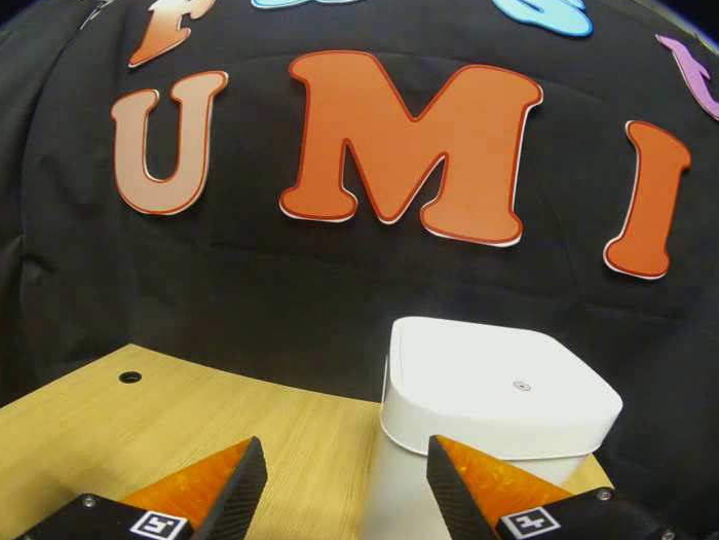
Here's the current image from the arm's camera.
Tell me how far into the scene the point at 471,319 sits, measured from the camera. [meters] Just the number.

0.492

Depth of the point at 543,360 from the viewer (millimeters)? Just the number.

271

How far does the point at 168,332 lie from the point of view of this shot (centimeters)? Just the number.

62.3

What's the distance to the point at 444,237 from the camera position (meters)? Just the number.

0.453

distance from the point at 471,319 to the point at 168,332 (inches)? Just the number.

24.2

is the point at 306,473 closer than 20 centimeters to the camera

no

